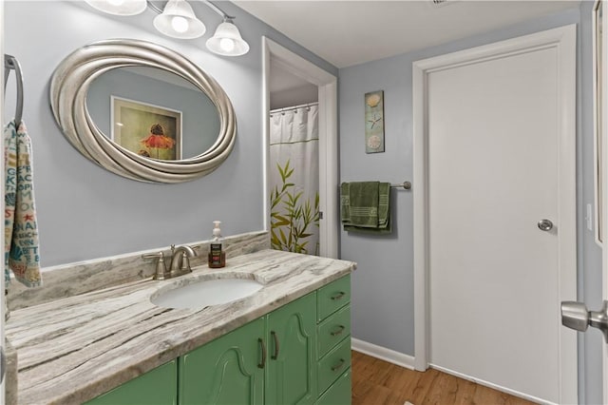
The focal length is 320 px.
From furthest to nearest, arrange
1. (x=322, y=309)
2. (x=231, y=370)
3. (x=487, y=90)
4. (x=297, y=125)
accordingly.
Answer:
(x=297, y=125) → (x=487, y=90) → (x=322, y=309) → (x=231, y=370)

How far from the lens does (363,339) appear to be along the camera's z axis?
7.97 feet

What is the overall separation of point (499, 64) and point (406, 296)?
1.60 meters

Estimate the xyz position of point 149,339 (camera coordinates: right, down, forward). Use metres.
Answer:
(-0.37, 0.33, 0.76)

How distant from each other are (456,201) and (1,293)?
2.17 meters

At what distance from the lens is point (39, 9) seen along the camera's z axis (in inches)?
39.0

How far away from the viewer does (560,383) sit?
5.74 feet

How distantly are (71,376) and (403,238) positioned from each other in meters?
1.98

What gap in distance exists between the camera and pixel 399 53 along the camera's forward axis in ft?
7.24

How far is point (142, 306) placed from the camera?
0.96 m

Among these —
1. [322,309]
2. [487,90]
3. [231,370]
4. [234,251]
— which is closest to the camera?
[231,370]

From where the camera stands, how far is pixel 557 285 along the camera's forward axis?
69.9 inches

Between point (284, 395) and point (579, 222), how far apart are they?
1722 mm

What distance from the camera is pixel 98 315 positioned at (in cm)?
89

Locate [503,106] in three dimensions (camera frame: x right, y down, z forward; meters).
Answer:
(1.20, -0.58, 1.90)

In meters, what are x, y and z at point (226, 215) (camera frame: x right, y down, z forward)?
(-0.39, 0.07, 1.60)

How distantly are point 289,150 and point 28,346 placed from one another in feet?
7.91

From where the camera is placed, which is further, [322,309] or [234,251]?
[234,251]

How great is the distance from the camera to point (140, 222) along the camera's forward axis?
125cm

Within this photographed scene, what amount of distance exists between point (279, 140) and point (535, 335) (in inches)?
94.4

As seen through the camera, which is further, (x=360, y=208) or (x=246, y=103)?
(x=360, y=208)

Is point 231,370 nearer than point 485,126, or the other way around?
point 231,370

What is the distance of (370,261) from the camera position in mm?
2379
